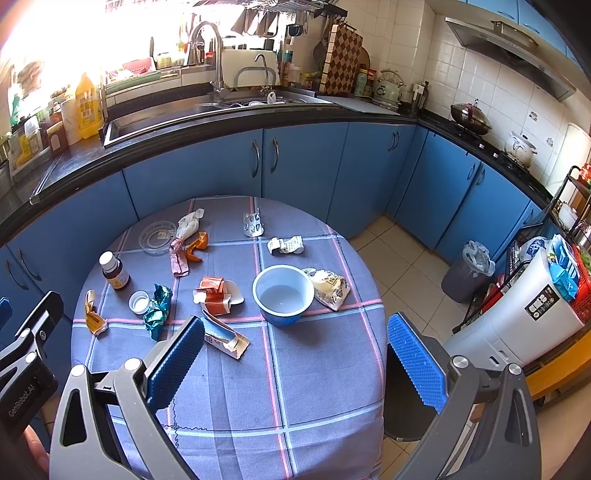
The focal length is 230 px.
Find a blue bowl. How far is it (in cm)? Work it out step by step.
Location: (283, 294)
Edge pixels: (269, 266), (299, 318)
Size in pixels = √((299 − 269)² + (318 − 266)²) = 60 px
Real size ≈ 9.1 cm
Distance = focal length × real size / size in pixels = 230 × 9.1 / 60 = 34.9 cm
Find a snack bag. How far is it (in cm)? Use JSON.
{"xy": [329, 288], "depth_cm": 36.3}
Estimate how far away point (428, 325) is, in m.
1.02
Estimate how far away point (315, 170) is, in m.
0.79
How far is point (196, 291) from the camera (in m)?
0.35
